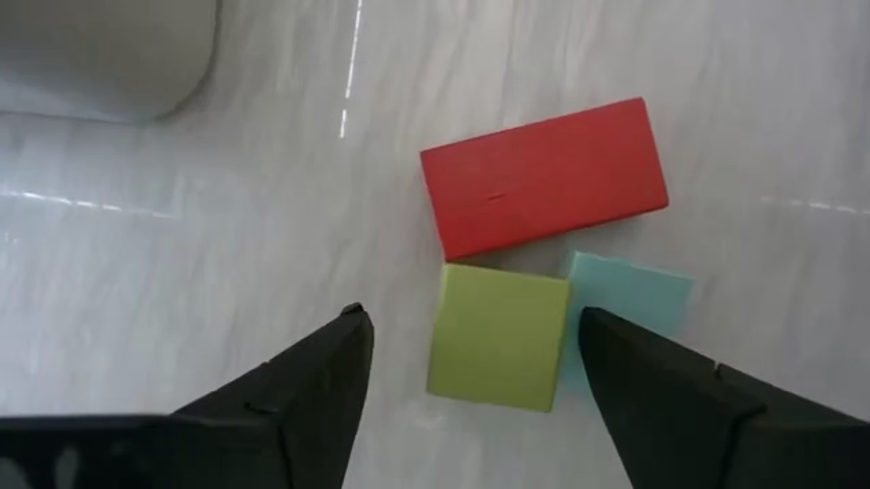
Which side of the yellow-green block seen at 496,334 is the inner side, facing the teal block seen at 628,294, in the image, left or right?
right
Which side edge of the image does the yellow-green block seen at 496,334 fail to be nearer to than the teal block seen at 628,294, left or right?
right
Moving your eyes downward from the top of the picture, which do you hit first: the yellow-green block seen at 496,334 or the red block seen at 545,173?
the red block
